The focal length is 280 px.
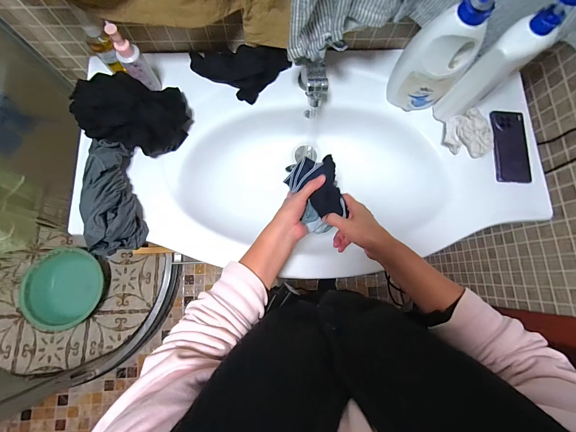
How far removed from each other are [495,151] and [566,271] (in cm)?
36.9

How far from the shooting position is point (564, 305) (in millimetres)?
706

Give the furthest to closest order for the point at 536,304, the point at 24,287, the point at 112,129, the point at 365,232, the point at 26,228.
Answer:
1. the point at 24,287
2. the point at 536,304
3. the point at 112,129
4. the point at 26,228
5. the point at 365,232

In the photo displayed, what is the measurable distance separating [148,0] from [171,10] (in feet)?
0.12

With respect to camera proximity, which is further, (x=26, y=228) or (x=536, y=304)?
(x=536, y=304)

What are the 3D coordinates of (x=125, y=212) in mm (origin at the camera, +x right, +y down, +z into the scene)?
(-300, -6, 521)

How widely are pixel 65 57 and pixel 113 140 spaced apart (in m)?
0.33

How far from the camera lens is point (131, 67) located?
54.6cm

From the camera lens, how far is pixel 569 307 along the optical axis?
694 millimetres

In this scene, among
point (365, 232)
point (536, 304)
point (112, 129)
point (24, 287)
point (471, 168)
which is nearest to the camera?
point (365, 232)

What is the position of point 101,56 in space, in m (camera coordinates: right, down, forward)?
(-0.380, -0.326, 0.574)

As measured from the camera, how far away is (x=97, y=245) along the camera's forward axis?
499 mm

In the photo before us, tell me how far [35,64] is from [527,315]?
60.54 inches

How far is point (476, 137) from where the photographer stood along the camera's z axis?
60.0cm

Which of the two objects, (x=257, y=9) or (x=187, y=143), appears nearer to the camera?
(x=257, y=9)

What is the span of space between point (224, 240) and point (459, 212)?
1.634 feet

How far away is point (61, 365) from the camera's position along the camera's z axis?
4.363 feet

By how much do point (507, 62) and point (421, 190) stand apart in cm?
26.2

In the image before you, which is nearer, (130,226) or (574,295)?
(130,226)

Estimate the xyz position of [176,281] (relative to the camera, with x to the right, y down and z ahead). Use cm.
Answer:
(-54.5, 31.8, 137.7)

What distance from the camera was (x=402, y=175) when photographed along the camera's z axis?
64.7 cm

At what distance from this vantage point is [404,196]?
64.1 cm

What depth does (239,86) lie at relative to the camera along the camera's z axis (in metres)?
0.63
